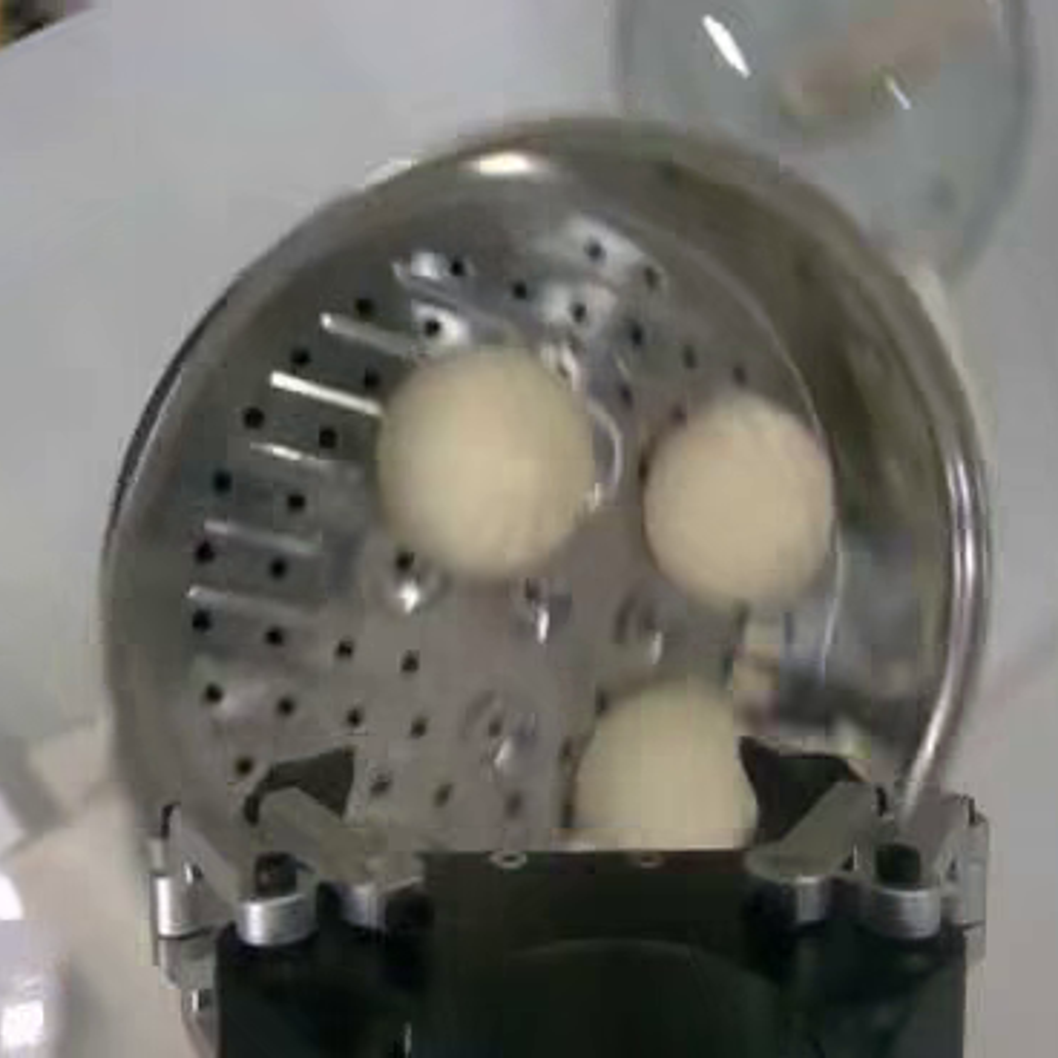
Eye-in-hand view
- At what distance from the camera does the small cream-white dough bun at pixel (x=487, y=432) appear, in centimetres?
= 29.0
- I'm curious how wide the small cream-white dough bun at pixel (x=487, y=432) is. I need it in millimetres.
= 69
